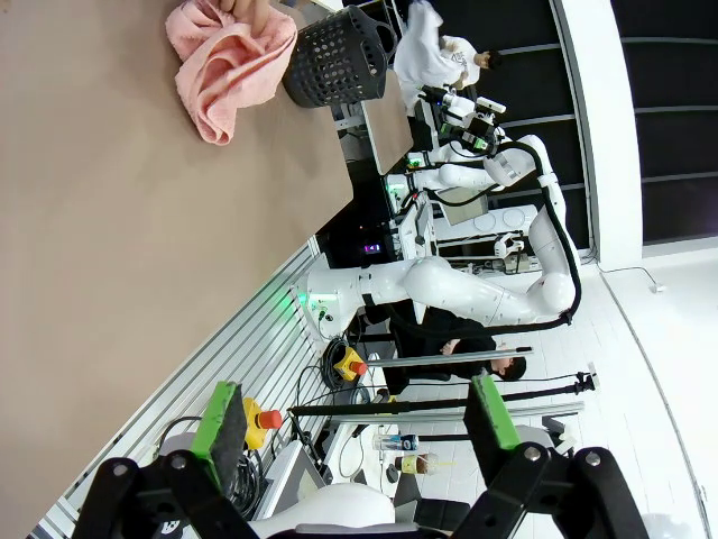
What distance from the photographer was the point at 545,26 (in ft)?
11.279

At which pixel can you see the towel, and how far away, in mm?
(224, 67), 550 mm

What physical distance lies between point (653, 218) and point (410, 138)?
3246mm

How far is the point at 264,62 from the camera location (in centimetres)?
56.5

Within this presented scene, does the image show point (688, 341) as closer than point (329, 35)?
No

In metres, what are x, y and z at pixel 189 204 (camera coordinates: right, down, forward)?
(-0.239, -0.101, 0.538)

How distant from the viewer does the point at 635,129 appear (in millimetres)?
3429

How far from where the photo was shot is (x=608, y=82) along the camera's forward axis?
3317 mm

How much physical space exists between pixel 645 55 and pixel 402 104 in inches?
118.88

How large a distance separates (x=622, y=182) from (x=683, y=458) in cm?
307.7

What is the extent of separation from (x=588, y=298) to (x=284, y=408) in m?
3.655

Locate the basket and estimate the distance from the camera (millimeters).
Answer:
(334, 56), 778 millimeters

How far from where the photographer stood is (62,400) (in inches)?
12.37

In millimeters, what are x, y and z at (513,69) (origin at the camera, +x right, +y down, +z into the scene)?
(1677, -2234, 3777)

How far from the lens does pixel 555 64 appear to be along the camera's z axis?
360.7 cm

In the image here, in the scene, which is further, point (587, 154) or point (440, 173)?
point (587, 154)

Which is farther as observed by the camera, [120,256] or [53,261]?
[120,256]

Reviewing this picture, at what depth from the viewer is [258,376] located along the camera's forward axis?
87.9 centimetres

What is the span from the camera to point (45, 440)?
284 mm
